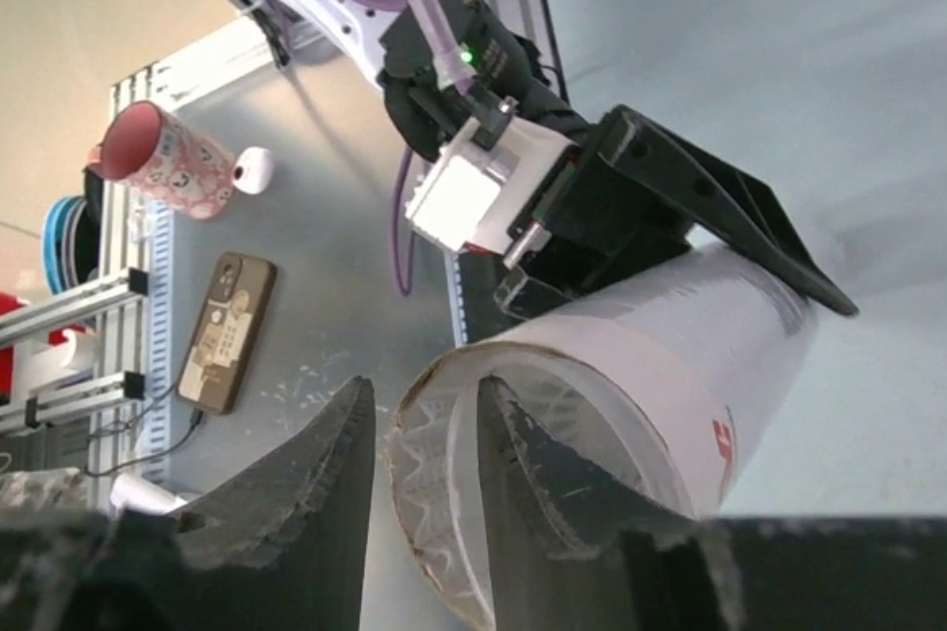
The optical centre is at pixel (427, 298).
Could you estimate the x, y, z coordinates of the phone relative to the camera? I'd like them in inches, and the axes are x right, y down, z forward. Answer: (-7.4, -1.0, 28.6)
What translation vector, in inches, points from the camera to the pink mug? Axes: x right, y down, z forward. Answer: (-10.5, -5.5, 27.0)
